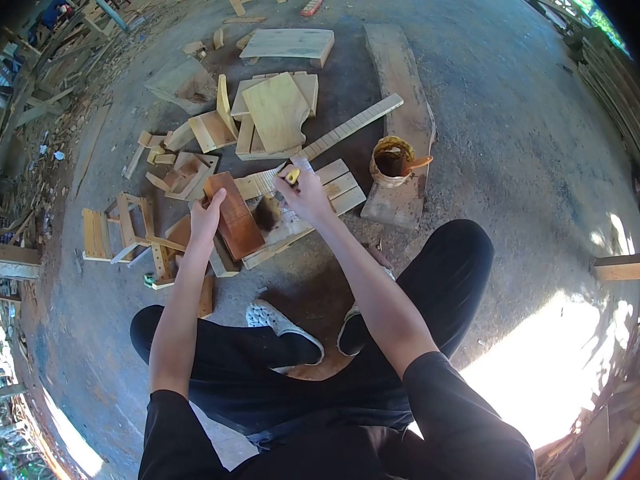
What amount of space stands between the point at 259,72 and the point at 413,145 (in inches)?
28.57

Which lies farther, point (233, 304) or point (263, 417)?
point (233, 304)

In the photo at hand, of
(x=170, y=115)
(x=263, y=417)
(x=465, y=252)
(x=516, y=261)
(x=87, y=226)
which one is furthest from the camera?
(x=170, y=115)

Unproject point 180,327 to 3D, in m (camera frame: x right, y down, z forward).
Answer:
(-0.240, 0.150, 0.357)

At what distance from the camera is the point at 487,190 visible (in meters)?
0.743

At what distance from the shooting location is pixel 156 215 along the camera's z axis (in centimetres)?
85.7

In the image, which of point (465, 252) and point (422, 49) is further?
point (422, 49)

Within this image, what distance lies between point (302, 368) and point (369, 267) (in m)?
0.535

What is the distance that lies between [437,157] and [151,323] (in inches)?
38.85

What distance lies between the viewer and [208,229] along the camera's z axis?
451 millimetres

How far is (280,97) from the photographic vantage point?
75.1 centimetres

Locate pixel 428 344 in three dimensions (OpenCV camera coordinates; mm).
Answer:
(163, 154, 318)

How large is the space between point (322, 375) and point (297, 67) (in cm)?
120.3

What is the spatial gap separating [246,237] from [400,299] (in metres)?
0.339

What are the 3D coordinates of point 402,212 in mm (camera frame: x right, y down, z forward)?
(243, -82, 698)

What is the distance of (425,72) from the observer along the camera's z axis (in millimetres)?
802

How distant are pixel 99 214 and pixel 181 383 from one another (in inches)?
32.55

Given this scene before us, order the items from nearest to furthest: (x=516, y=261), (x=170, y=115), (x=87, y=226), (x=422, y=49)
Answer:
(x=87, y=226)
(x=516, y=261)
(x=422, y=49)
(x=170, y=115)

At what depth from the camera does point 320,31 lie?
2.529 ft

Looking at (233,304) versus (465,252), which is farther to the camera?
(233,304)

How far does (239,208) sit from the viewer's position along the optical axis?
20.68 inches

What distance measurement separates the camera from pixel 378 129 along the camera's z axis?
774 mm

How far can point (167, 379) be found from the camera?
295 mm
